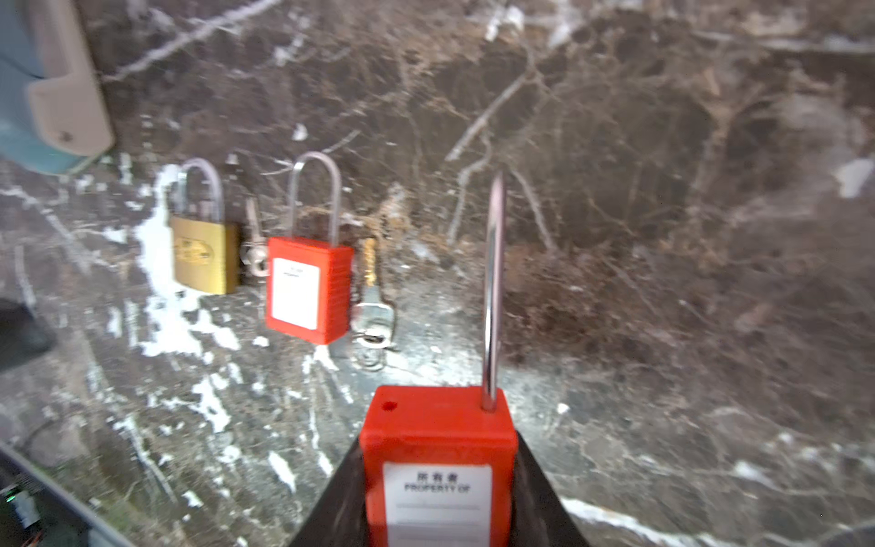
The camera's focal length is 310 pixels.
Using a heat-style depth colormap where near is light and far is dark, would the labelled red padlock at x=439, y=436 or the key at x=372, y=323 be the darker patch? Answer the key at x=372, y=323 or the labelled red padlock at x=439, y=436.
The key.
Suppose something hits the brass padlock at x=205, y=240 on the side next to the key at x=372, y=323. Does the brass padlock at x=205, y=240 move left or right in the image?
Left.
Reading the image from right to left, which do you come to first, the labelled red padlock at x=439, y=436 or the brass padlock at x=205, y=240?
The labelled red padlock.
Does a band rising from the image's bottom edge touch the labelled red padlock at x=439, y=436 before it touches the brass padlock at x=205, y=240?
Yes.
